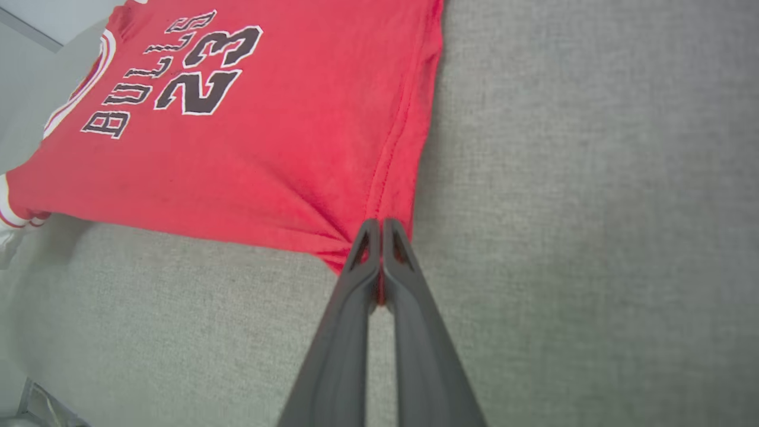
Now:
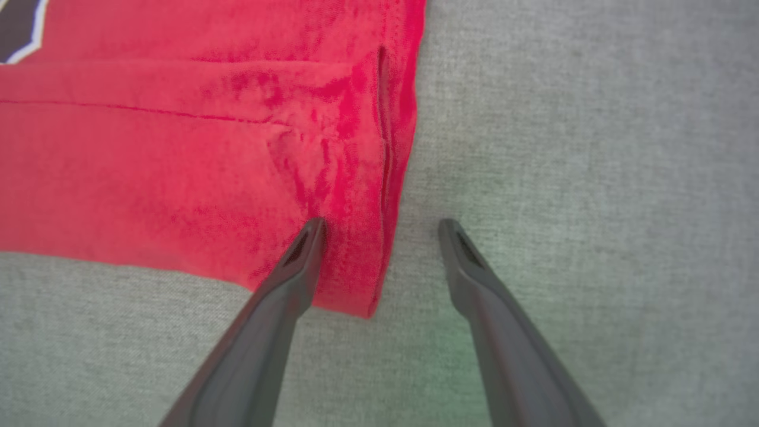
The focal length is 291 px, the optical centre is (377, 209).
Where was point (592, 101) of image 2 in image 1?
[603, 177]
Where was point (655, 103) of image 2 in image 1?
[669, 174]
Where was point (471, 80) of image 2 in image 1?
[496, 170]
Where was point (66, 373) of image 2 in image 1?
[223, 366]
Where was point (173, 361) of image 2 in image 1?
[288, 364]
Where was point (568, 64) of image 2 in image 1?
[578, 152]
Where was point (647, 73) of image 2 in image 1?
[656, 150]
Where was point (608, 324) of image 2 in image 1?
[645, 376]
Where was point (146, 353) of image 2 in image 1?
[273, 356]
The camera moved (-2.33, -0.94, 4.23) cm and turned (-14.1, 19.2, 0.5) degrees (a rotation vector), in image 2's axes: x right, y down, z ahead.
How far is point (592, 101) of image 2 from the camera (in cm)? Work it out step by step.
Same point in image 1: (603, 177)
Lens distortion: small
With the camera's turn undone = (603, 177) rotated by (14.1, -19.2, -0.5) degrees = (482, 111)
Shift in x = 482 - 592 = -110 px
Pixels from centre = 482 - 377 = 105 px
Depth = (focal length * move right - pixels from centre * move ahead) / shift = (291 * (-2.33) - 105 * 4.23) / (-110) = (-678.03 - 444.15) / (-110) = -1122.18 / (-110) = 10.2 cm
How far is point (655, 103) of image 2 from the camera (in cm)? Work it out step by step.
Same point in image 1: (669, 174)
Lens distortion: too large to triangulate
Depth by eye: about 10.2 cm
